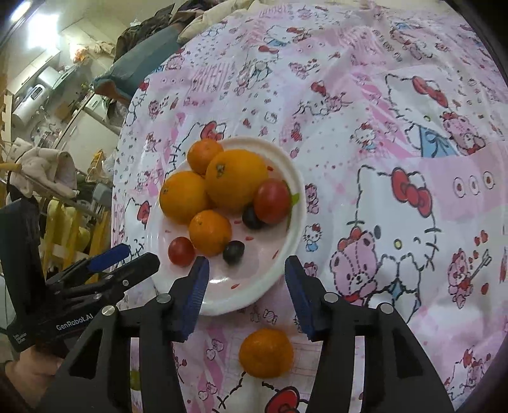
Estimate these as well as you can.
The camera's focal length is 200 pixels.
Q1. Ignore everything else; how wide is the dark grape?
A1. 1.8 centimetres, roughly.

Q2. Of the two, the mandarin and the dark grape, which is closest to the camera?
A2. The mandarin is closest.

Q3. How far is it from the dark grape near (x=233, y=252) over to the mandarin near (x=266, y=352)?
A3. About 9.2 centimetres, straight-line.

